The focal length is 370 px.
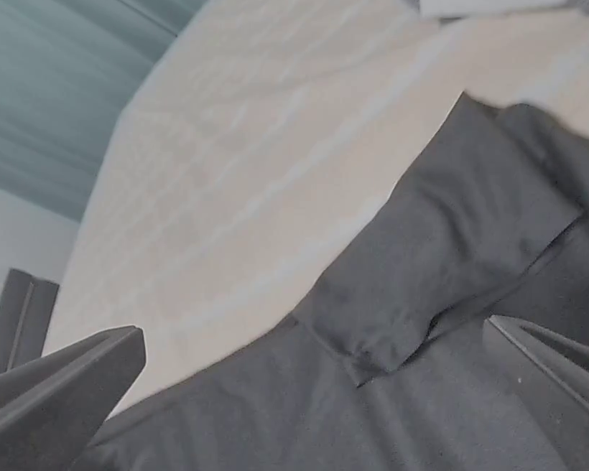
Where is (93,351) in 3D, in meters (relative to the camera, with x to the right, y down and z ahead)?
(-0.046, 0.028, 0.081)

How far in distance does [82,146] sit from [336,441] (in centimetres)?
210.9

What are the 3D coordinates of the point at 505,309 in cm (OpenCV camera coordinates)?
(8.9, 3.5, 14.9)

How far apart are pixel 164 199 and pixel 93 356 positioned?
20.53 inches

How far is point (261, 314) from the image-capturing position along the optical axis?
0.289 m

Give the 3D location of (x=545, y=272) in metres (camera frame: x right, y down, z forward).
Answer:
(0.103, 0.020, 0.139)

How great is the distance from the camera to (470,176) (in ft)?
0.547

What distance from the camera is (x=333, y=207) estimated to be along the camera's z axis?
0.264 m

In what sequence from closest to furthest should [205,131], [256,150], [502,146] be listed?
[502,146] < [256,150] < [205,131]

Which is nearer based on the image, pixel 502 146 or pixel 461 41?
pixel 502 146

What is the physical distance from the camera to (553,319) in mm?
133

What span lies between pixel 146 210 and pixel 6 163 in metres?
1.914

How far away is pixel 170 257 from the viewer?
467mm

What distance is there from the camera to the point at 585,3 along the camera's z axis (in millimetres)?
137

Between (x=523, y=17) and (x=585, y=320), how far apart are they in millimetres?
173

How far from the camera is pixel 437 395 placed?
0.532ft

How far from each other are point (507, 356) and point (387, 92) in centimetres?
21.3

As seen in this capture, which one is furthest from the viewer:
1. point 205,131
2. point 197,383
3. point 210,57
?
point 210,57

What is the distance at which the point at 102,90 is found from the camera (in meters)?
1.572

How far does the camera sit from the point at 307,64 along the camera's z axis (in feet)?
1.202

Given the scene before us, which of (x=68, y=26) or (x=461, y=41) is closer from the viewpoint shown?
(x=461, y=41)

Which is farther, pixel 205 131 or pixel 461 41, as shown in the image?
pixel 205 131

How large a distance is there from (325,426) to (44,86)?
6.423 feet
